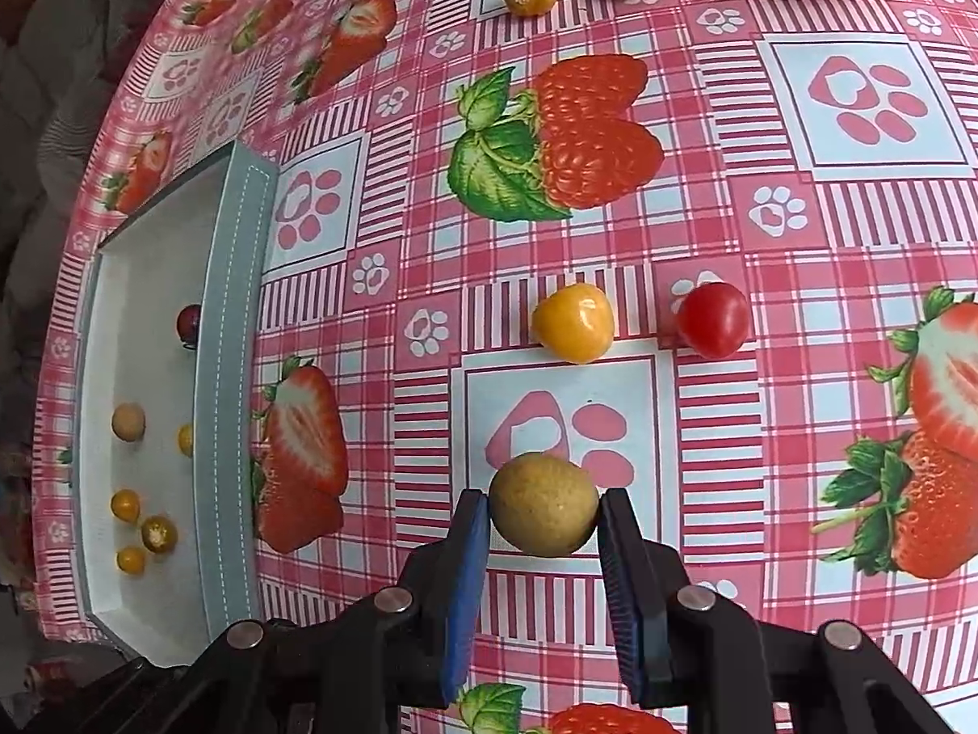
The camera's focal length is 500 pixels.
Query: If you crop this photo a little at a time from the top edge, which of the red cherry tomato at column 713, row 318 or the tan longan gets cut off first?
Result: the red cherry tomato
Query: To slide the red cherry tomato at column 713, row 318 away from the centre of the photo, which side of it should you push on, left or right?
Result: left
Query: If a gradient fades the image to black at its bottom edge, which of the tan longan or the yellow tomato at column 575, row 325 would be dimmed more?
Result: the tan longan
